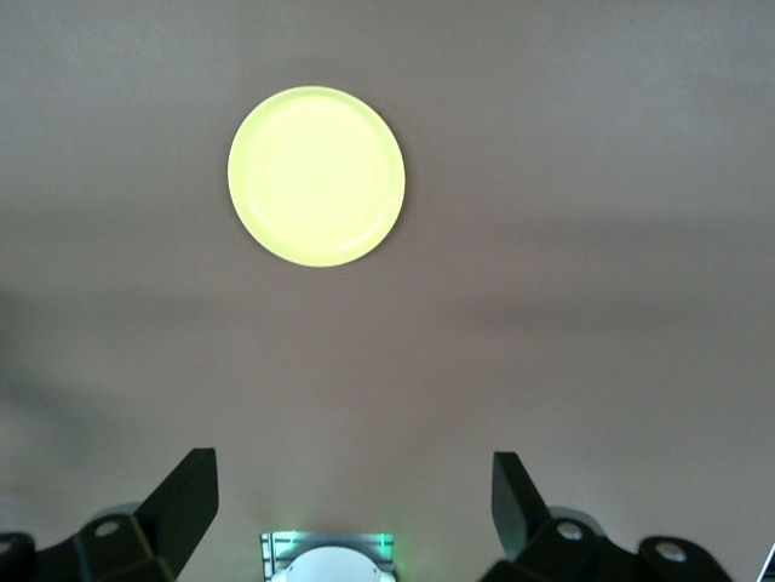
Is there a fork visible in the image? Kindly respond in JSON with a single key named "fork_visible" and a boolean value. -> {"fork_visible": false}
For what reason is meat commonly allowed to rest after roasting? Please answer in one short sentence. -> Resting helps the meat retain its juices when it is carved.
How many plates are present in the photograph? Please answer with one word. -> One
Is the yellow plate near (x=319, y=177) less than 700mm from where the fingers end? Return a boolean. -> True
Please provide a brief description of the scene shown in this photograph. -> A round, pale yellow-green plate rests on a plain greyish surface marked by soft, blurry shadows. Black mechanical parts with visible fasteners extend into the lower left and lower right of the view. Between them, at the bottom edge, is a white rounded object in front of a shiny piece with greenish highlights.
